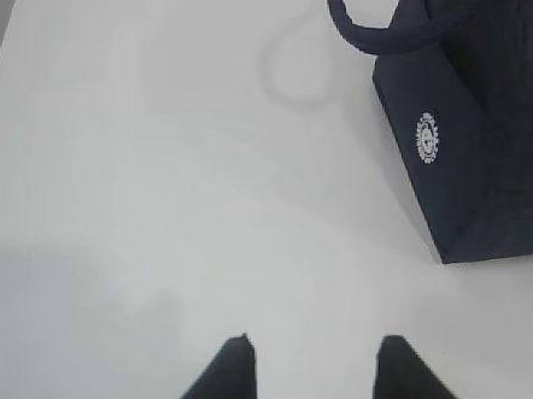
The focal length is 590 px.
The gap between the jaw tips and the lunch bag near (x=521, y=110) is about 25.5 cm.
